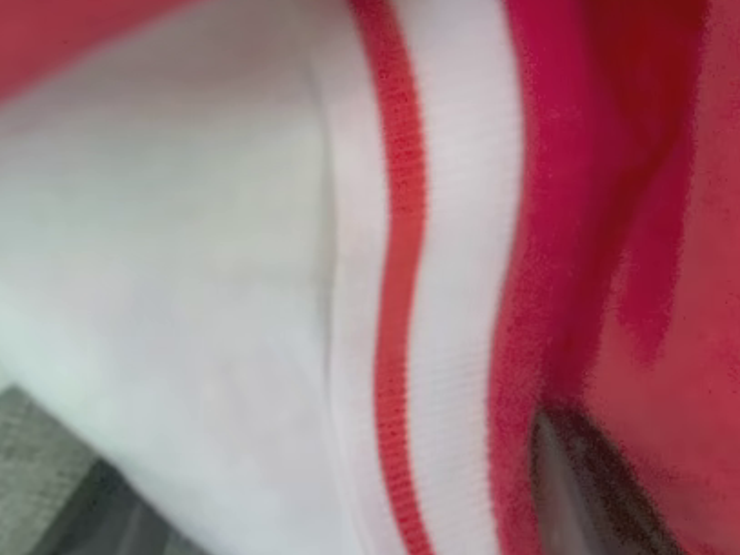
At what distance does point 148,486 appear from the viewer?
8.2cm

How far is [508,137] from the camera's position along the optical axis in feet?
0.285

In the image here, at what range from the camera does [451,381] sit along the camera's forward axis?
8.8 centimetres

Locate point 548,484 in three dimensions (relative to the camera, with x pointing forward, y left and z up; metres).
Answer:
(0.090, -0.018, -0.021)

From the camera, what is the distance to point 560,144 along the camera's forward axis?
89mm

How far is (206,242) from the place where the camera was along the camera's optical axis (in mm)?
84

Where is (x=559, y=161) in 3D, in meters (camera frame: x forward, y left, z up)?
(0.089, -0.018, 0.011)

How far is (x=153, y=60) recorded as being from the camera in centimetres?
8.3

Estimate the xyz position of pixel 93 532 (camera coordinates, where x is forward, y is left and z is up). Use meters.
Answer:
(0.077, 0.025, -0.023)

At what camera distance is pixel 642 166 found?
93 mm

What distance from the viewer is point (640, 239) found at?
0.301ft

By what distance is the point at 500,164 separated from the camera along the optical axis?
8.7 centimetres
